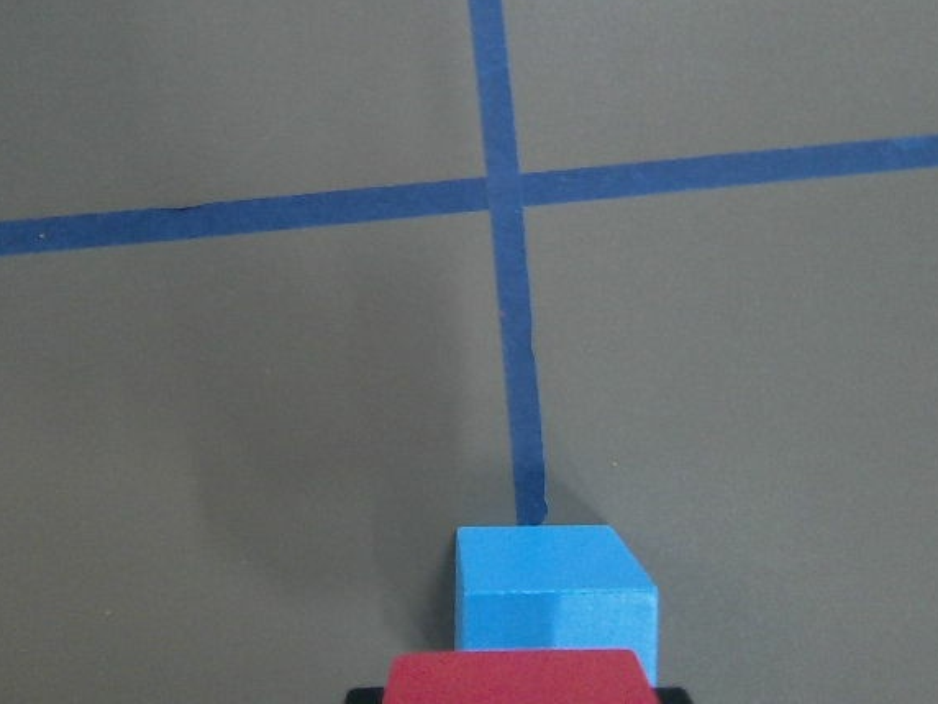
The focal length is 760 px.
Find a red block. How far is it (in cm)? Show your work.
Position in the image: (512, 675)
Edges: (389, 676), (645, 676)
Apparent size = 645 − 389 = 256 px
True size ≈ 4.7 cm
Distance from the camera = focal length × true size / apparent size = 760 × 4.7 / 256 = 14.0 cm
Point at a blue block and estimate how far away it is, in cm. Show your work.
Position in the image: (537, 588)
Edges: (456, 604), (656, 604)
Apparent size = 656 − 456 = 200 px
True size ≈ 4.8 cm
Distance from the camera = focal length × true size / apparent size = 760 × 4.8 / 200 = 18.2 cm
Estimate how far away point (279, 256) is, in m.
0.225
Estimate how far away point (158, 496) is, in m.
0.227
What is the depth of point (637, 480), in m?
0.233
